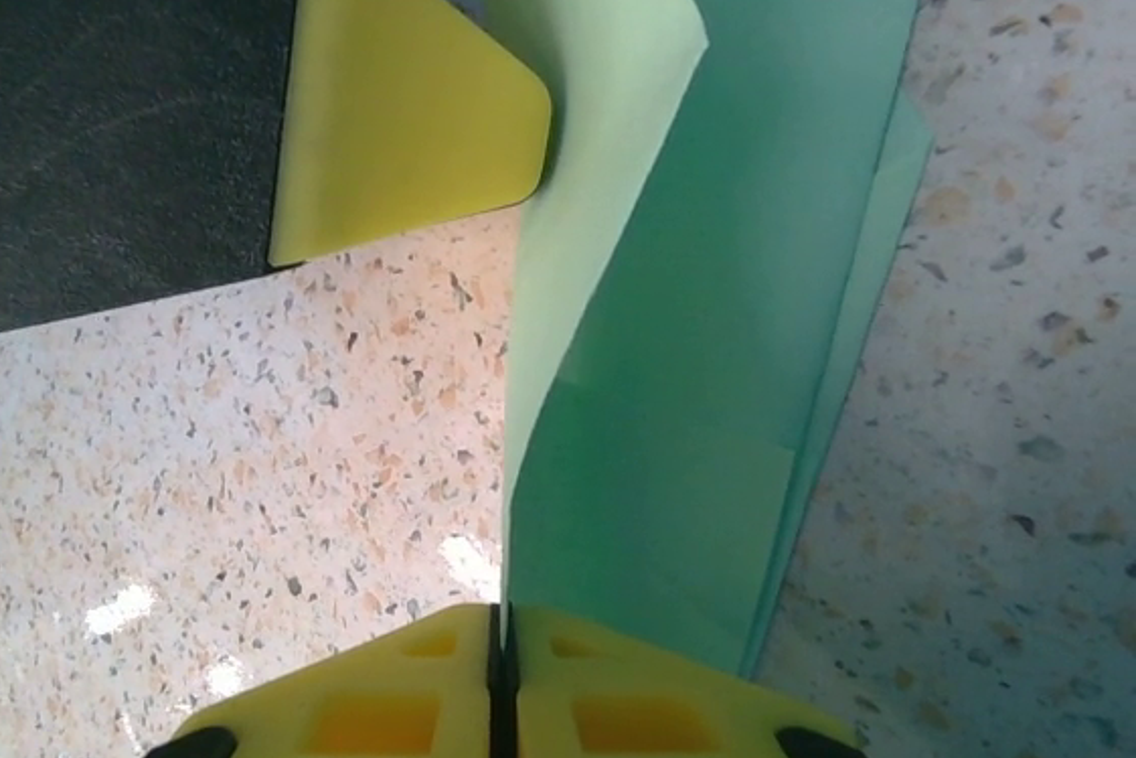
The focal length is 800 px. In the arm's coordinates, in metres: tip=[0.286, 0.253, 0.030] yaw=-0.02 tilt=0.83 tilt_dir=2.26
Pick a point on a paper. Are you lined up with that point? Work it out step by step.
Paper: at (665, 448)
Spot straight below the gripper: (593, 614)
Offset right in the picture ≈ 0.012 m
Offset up in the picture ≈ 0.022 m
Picture right, in the arm's axes = (cos(yaw), sin(yaw)) = (cos(-0.02), sin(-0.02)) = (1.000, -0.020)
Picture up, in the arm's axes = (-sin(yaw), cos(yaw)) = (0.020, 1.000)
Move = offset right × picture right + offset up × picture up = 0.012 × (1.000, -0.020) + 0.022 × (0.020, 1.000) = (0.012, 0.022) m
New position = tip + move = (0.286, 0.253) + (0.012, 0.022) = (0.298, 0.275) m
Length of the move = √(0.012² + 0.022²) = 0.025 m
Lined up (within 0.02 m)? 0.025 ≥ 0.02, so no
